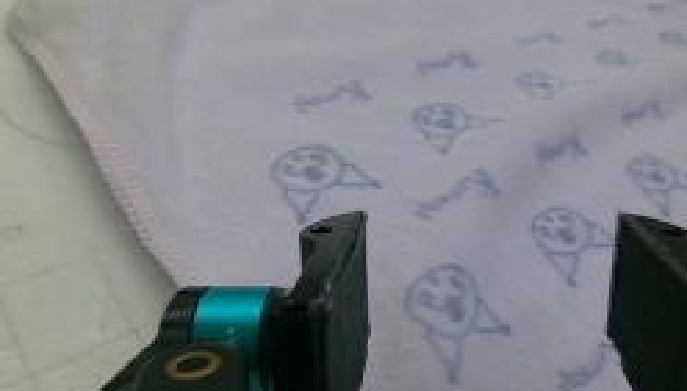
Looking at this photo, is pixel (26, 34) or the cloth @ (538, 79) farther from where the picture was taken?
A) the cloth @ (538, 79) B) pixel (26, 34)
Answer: A)
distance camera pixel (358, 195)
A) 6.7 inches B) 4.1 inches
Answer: A)
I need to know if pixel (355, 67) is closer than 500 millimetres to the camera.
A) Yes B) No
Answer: A)
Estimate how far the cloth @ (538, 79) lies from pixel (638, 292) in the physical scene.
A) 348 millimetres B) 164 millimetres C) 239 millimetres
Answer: B)
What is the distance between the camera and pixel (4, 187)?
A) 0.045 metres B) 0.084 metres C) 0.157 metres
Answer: C)
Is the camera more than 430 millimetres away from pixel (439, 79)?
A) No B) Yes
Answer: A)
